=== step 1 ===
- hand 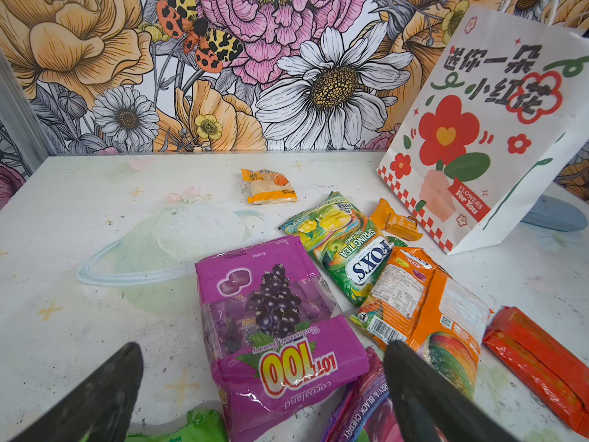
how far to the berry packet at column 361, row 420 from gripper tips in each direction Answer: Right: 8.4cm, then down: 15.5cm, then forward: 5.5cm
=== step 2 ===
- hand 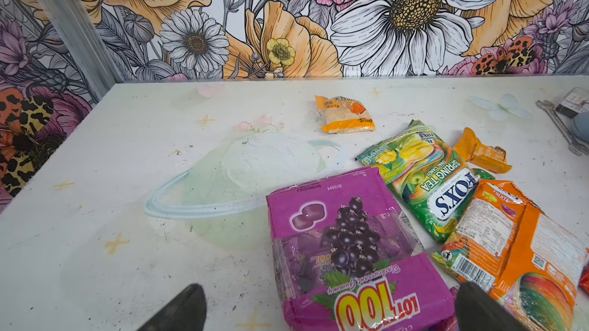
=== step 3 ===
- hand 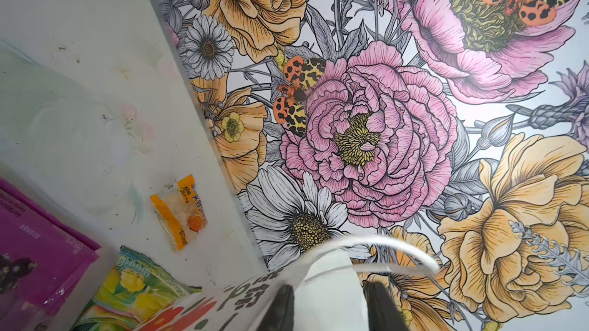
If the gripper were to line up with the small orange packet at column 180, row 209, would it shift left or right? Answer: Left
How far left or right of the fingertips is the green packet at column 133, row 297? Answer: Left: 24.1cm
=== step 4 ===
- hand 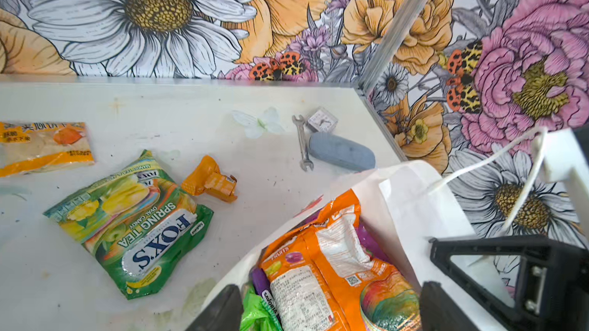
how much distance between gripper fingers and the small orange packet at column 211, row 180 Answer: 39.2cm
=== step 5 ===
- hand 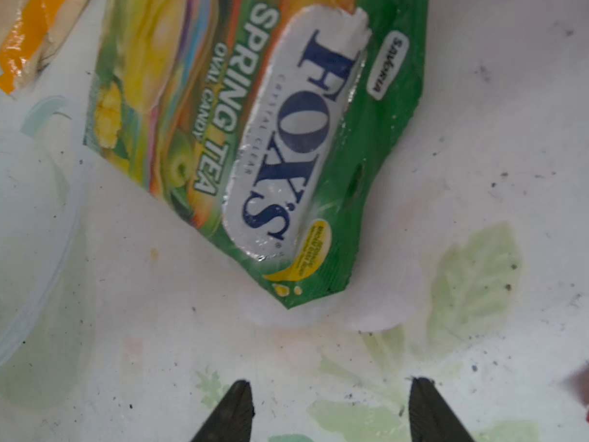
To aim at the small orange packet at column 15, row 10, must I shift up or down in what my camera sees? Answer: Up
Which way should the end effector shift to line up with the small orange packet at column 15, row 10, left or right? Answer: Left
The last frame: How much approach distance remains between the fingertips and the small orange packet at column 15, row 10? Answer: 15.9cm
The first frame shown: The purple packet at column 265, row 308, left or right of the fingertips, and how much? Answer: Right: 0.2cm
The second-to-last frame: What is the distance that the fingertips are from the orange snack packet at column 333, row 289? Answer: 12.6cm
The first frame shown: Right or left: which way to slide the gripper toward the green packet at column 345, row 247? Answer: Right
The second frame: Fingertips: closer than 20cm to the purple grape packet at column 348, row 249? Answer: Yes
